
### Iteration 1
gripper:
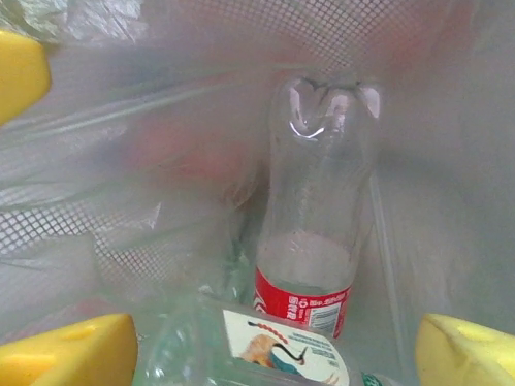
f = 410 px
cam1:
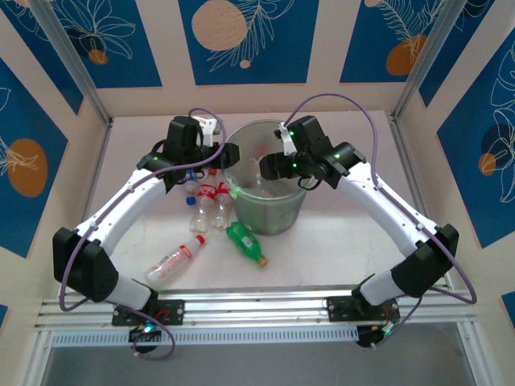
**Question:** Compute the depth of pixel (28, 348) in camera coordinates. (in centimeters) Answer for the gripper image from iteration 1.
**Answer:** 7.4

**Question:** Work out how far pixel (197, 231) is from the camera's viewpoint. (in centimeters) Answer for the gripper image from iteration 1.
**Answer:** 27.5


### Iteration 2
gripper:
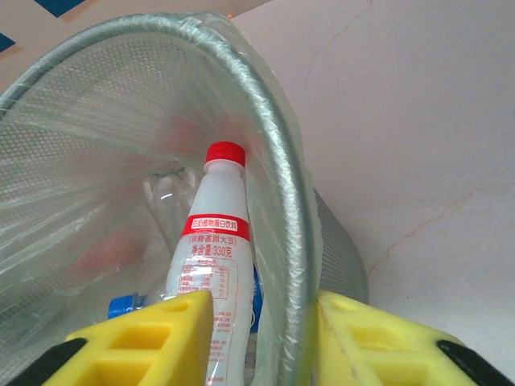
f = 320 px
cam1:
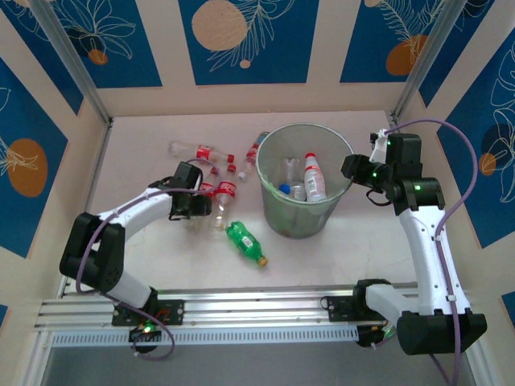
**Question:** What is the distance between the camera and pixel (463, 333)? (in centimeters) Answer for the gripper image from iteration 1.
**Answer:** 7.9

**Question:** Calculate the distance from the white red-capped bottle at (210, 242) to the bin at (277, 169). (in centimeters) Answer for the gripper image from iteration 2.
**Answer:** 11.3

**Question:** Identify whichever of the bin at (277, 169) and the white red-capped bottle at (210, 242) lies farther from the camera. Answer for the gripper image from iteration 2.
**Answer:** white red-capped bottle

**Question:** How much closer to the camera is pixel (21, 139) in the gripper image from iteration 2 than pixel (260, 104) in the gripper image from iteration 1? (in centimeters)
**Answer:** 15.6

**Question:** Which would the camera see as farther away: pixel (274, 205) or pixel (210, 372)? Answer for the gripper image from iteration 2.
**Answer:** pixel (210, 372)

